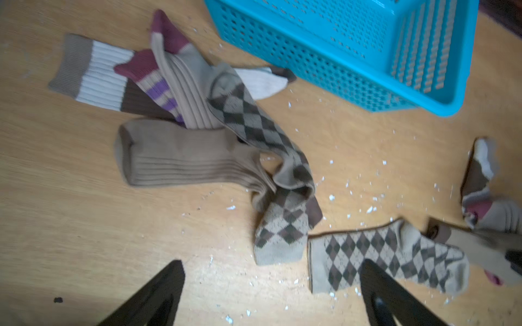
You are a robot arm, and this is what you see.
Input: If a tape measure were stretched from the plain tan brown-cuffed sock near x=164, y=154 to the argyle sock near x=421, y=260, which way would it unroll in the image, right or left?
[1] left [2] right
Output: [2] right
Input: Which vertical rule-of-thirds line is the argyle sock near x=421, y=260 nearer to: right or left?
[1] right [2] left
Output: [1] right
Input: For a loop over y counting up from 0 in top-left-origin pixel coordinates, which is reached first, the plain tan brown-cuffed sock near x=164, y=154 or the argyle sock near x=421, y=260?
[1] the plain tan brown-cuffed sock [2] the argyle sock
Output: [1] the plain tan brown-cuffed sock
